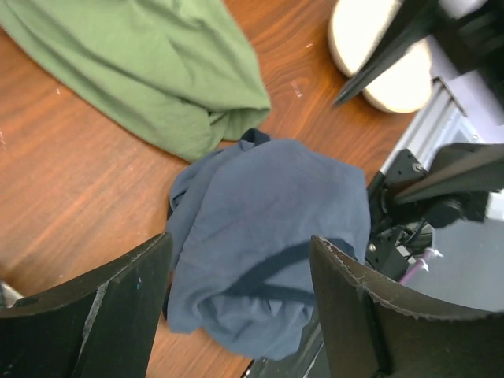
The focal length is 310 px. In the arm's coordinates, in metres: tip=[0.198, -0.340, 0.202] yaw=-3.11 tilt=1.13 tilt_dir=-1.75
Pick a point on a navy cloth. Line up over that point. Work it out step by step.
Navy cloth: at (249, 205)
Where the gripper would land: (188, 253)
Offset right in the picture ≈ 0.048 m
Offset up in the picture ≈ 0.041 m
Picture right, in the arm's axes = (cos(yaw), sin(yaw)) = (cos(-3.11), sin(-3.11)) = (-1.000, -0.032)
Picture up, in the arm's axes = (-sin(yaw), cos(yaw)) = (0.032, -1.000)
Move = offset right × picture right + offset up × picture up = 0.048 × (-1.000, -0.032) + 0.041 × (0.032, -1.000) = (-0.047, -0.043) m
Target = tip + move = (0.198, -0.340) + (-0.047, -0.043) = (0.151, -0.383) m
Length of the move = √((-0.047)² + (-0.043)²) = 0.064 m
Lined up already (within 0.02 m)? 0.064 ≥ 0.02, so no
